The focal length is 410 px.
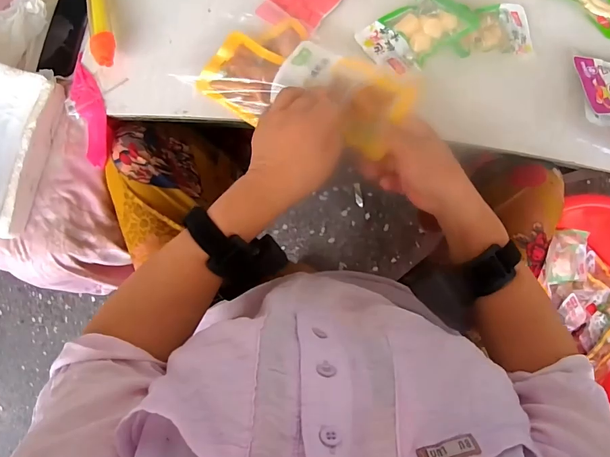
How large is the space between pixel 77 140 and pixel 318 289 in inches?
14.65

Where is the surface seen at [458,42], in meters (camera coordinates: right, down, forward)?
(0.171, -0.211, 0.410)

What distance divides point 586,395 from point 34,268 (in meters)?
0.634

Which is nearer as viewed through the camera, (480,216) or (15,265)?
(480,216)

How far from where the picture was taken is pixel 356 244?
872 mm

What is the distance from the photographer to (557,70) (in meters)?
0.414

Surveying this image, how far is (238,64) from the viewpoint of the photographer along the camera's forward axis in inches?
16.35

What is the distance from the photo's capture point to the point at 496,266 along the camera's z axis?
0.332m

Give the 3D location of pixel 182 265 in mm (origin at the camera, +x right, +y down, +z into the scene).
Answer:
(-97, 29, 317)

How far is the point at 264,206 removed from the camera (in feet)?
1.127

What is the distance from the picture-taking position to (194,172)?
1.697 ft

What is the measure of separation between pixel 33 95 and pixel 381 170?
17.79 inches

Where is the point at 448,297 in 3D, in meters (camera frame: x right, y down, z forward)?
(0.133, 0.065, 0.365)

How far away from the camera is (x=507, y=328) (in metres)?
0.332

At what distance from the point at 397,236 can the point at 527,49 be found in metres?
0.536

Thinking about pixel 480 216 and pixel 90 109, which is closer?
pixel 480 216

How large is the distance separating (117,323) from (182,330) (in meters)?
0.054

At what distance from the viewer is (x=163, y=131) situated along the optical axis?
49.4 cm

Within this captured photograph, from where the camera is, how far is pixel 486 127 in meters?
0.419

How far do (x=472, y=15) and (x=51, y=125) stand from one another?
1.792ft

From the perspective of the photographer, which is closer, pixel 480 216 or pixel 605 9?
pixel 480 216
